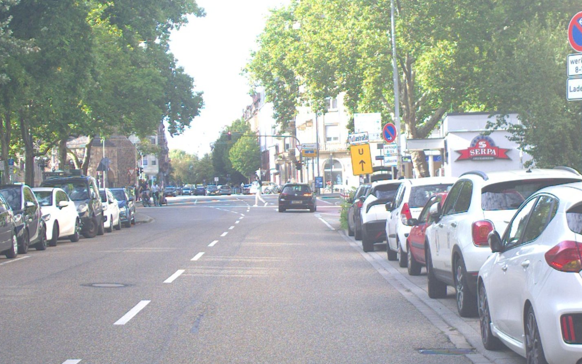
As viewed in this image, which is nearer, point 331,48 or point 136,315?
point 136,315

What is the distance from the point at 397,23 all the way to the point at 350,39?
3.06m

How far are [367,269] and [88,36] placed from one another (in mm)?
25086

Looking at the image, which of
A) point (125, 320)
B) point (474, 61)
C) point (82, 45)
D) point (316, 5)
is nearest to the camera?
point (125, 320)

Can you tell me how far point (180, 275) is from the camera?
22.0 meters

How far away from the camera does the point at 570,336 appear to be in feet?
29.8

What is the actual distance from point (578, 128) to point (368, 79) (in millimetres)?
32988

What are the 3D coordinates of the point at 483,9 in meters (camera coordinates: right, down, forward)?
(10.79, -9.61, 78.27)

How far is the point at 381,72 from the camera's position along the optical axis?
7361cm

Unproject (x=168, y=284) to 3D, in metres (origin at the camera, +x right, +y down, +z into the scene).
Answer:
(-1.77, 1.47, 20.10)

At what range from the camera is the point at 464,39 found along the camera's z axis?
73.8 metres

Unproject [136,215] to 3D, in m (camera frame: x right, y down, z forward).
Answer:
(-5.48, 1.17, 49.38)

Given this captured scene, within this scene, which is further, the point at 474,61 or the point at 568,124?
the point at 474,61

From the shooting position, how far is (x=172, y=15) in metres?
47.5

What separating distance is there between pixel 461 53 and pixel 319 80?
26.8 feet

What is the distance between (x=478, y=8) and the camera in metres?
73.9

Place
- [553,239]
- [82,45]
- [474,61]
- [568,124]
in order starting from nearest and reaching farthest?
[553,239]
[568,124]
[82,45]
[474,61]

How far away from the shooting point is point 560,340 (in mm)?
9154

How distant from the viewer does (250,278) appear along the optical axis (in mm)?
21425

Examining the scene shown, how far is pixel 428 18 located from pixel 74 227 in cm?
4179

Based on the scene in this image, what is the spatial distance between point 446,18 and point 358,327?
6558cm

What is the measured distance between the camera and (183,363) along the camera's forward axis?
11506mm

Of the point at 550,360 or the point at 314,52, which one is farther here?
the point at 314,52
